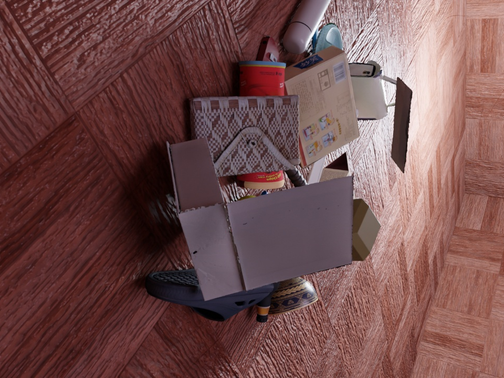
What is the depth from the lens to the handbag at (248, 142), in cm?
76.7
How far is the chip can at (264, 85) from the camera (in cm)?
84.3
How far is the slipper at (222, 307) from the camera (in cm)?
77.1
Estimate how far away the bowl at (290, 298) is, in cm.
101.9
